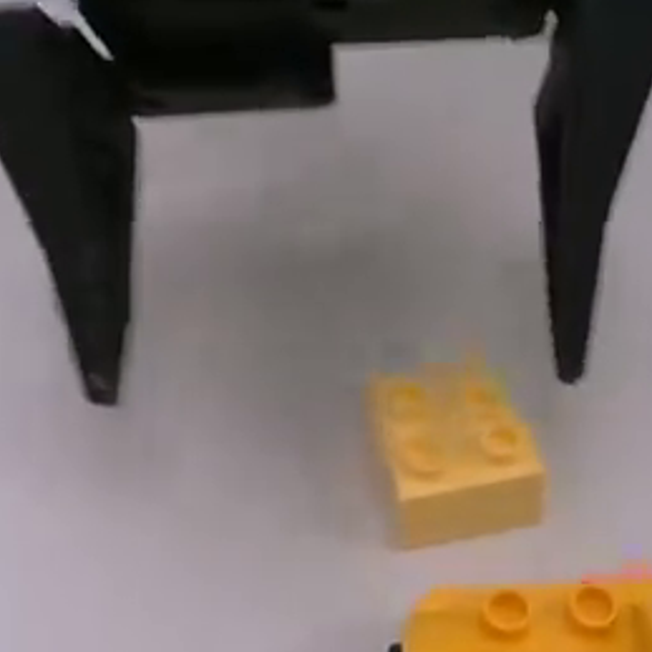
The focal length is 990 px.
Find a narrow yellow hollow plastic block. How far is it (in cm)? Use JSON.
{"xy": [461, 456], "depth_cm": 21.7}
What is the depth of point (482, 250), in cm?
29.3
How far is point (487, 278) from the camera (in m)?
0.284
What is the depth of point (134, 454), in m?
0.243
